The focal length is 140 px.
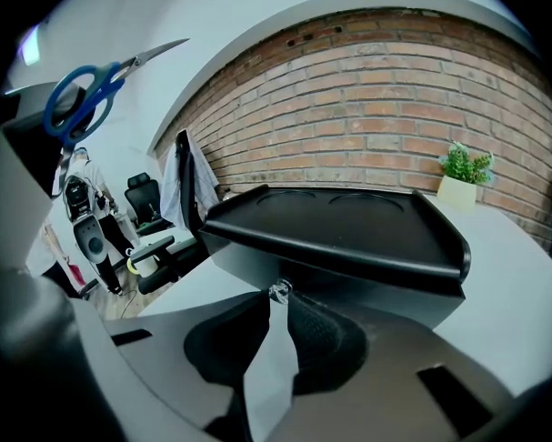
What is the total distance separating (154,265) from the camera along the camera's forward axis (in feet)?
2.162

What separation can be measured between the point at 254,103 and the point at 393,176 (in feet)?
2.265

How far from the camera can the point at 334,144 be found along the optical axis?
18.13 inches

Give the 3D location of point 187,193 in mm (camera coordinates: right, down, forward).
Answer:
(-534, -169, 743)

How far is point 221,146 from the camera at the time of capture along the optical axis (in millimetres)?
801

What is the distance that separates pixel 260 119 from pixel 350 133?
1.369 ft

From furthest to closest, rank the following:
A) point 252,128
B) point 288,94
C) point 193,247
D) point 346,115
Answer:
point 193,247
point 252,128
point 288,94
point 346,115

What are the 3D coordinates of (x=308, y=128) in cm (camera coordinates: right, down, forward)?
(13.1, -37.1, 48.4)

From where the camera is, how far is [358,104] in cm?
34.6

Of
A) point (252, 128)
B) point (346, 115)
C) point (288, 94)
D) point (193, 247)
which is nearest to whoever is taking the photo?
point (346, 115)

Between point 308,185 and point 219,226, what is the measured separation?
1.728 ft

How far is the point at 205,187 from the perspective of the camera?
841mm

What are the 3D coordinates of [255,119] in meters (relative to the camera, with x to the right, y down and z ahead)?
(-0.099, -0.502, 0.586)

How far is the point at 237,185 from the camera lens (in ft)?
2.856

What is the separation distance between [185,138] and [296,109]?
25.60 inches

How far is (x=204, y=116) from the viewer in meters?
0.771

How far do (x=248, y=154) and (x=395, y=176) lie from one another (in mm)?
691

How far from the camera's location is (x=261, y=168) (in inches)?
27.77

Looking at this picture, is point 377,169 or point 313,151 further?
point 313,151

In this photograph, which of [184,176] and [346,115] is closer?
[346,115]

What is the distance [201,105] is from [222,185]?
24.37 inches

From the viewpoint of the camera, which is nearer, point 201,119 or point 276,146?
point 276,146

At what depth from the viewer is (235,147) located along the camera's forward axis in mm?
742
